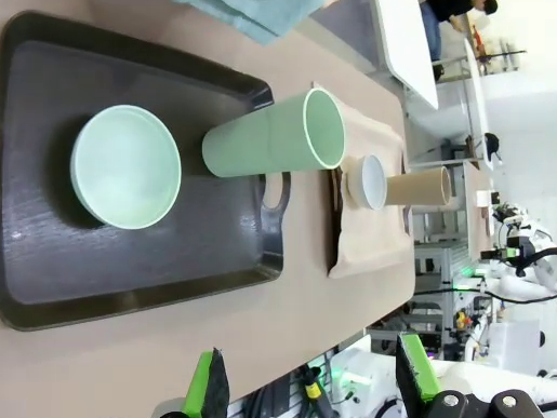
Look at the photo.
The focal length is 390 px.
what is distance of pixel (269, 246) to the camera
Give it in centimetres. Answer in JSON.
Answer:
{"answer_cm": 64.9}
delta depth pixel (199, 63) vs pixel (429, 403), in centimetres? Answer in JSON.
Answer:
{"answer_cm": 41.6}
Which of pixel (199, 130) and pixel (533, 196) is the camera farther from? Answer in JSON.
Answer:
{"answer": "pixel (533, 196)"}
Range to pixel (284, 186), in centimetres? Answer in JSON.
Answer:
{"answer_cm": 70.6}
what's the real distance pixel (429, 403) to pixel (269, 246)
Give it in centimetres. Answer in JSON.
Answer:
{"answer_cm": 55.8}
